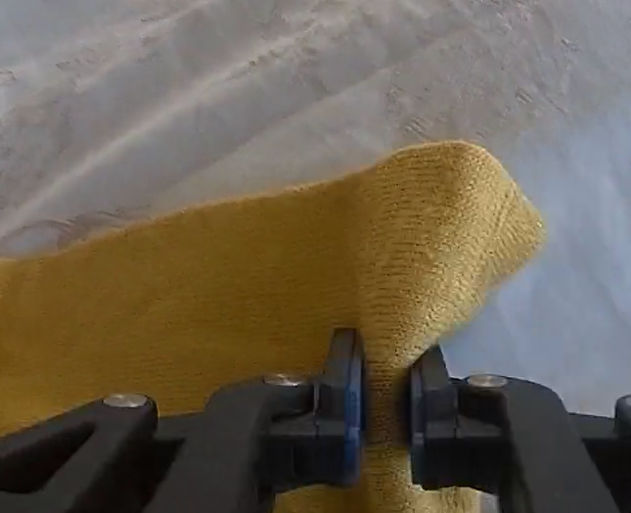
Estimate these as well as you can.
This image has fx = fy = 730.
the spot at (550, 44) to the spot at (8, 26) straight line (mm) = 255
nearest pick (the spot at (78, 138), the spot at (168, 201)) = spot at (168, 201)
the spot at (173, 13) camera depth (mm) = 280
